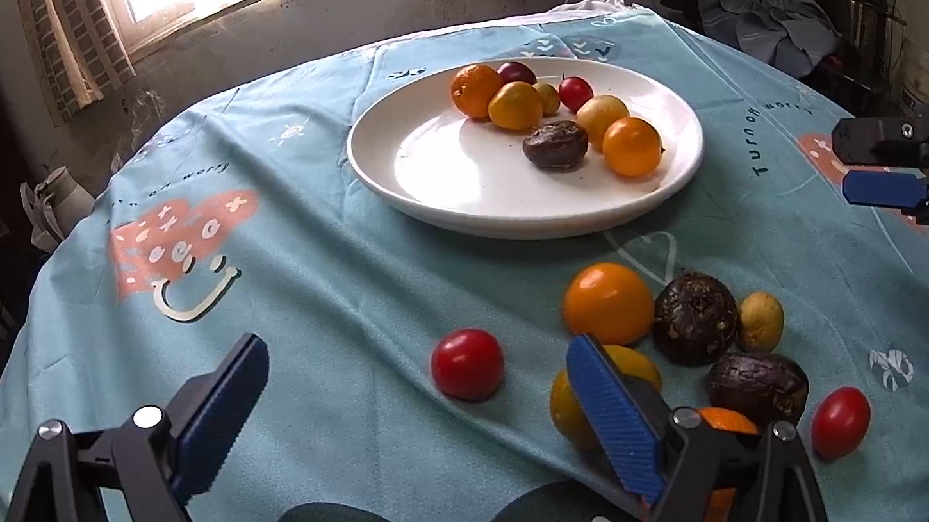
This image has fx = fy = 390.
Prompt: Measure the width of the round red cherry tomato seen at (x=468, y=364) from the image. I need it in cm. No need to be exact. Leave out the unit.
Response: 3

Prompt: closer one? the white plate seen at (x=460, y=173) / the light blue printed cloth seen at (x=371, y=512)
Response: light blue printed cloth

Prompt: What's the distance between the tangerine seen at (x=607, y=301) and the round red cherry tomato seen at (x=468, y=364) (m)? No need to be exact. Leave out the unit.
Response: 0.06

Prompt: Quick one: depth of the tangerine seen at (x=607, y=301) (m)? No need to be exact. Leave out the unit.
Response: 0.14

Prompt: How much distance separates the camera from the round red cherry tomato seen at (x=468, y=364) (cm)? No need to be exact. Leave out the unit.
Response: 14

